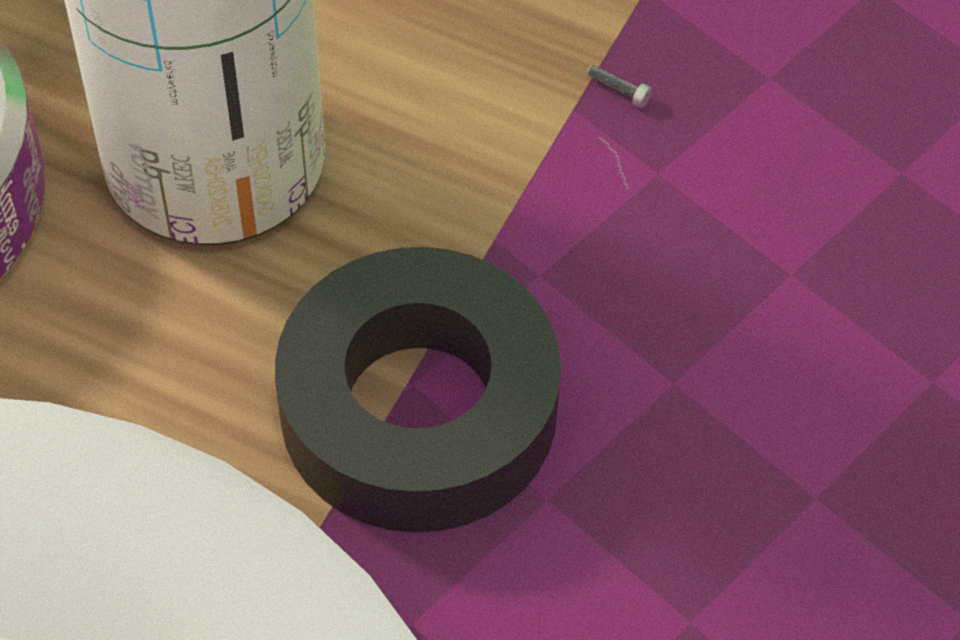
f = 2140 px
The bolt near (622,86) sits 20.8 inches from the camera.
The distance between the lens and the surface at (287,36) is 17.9 inches.
The range from the camera to the surface at (417,368) is 19.2 inches.
The surface at (259,500) has a depth from the camera of 17.8 inches.
